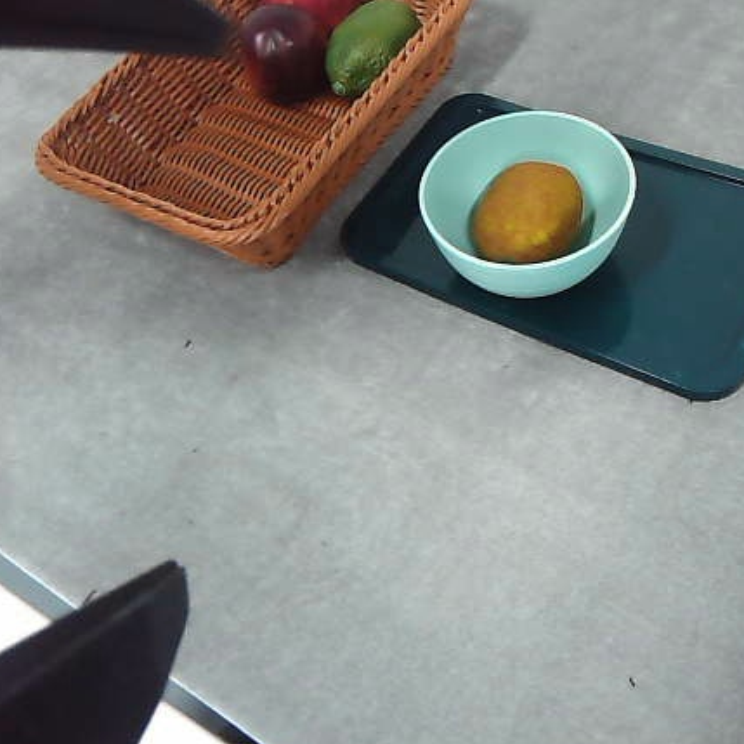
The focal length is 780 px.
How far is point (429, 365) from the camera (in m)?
0.452
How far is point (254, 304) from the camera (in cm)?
49.2
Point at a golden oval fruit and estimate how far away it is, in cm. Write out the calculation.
Pixel: (529, 208)
Edge pixels: (474, 212), (581, 212)
Span in the image = 581 − 474 = 107 px
Physical span ≈ 6.2 cm
Distance from the camera = focal length × physical span ÷ span in the image = 780 × 6.2 ÷ 107 = 45.2 cm
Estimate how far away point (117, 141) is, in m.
0.534
